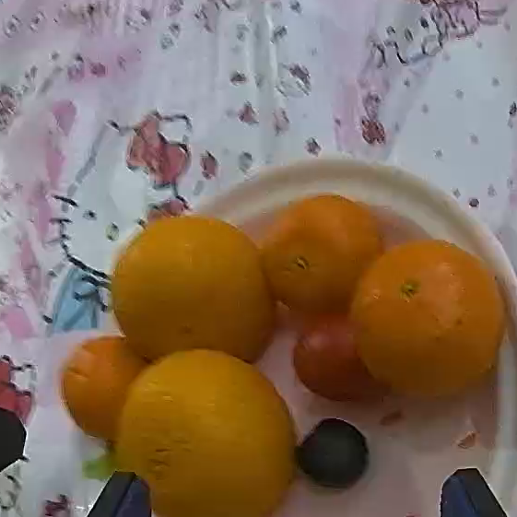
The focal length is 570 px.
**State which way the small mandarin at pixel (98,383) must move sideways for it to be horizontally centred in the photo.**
right

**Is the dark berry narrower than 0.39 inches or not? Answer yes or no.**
no

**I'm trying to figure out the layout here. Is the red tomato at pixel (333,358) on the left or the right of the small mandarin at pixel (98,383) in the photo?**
right

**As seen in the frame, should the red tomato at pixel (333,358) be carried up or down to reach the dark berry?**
down

